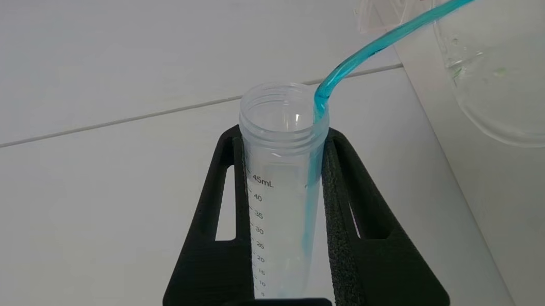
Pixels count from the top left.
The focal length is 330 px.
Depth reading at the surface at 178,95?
I'd say 39.1 centimetres.
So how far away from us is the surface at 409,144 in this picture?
Its depth is about 37.0 centimetres.
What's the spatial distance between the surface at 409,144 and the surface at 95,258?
I get 35.0 centimetres.
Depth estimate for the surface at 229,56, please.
Roughly 40.9 centimetres.
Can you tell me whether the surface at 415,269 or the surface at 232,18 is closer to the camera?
The surface at 415,269 is nearer the lens.
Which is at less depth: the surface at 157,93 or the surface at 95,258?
Going with the surface at 95,258.
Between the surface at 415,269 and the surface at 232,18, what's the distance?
42.1 centimetres
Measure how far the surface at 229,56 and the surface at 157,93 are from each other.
The distance is about 9.9 centimetres.
